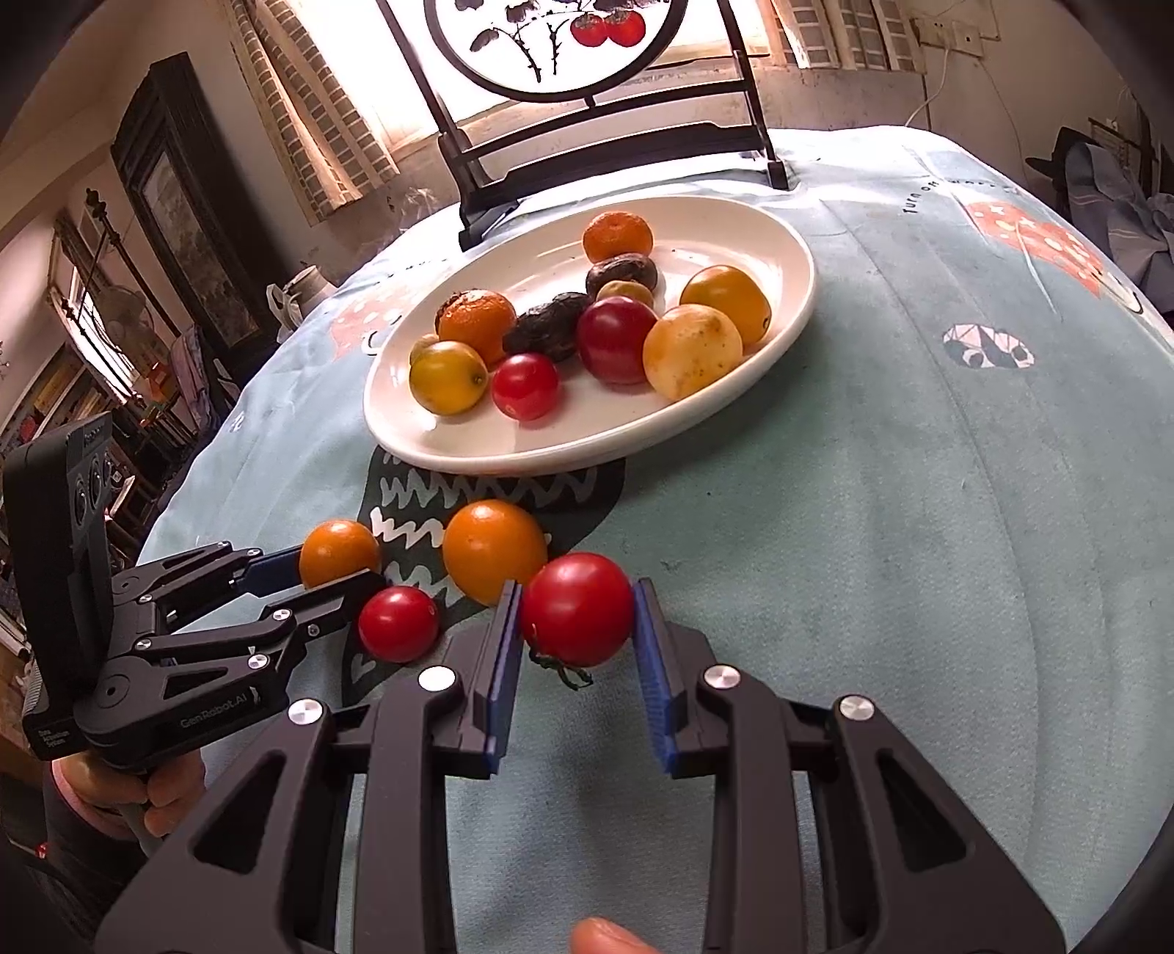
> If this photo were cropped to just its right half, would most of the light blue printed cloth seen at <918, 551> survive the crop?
yes
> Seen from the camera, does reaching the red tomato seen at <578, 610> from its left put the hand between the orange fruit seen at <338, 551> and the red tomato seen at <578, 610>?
yes
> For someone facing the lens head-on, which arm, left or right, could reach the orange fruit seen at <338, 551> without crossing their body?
right
